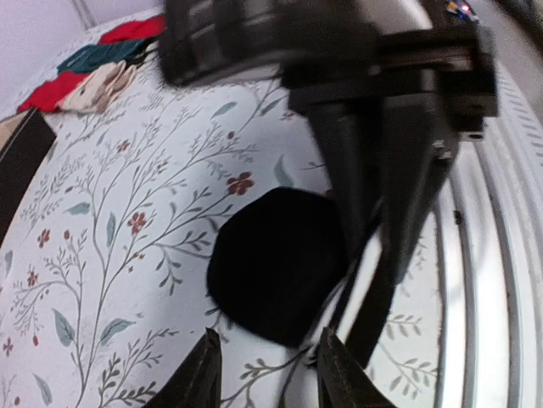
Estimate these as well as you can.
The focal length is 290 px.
> What's the camera depth reading for the surface at x=403, y=369? Give it in centimeters.
10.8cm
> camera to the surface at x=467, y=115 distance pls
Give it in centimeters.
10.8cm
> Estimate the distance between the camera and the surface at x=328, y=116. Give it in centimeters.
11.3cm
> Depth of the surface at x=400, y=110 from the viewer? Give it in centimeters.
9.0cm
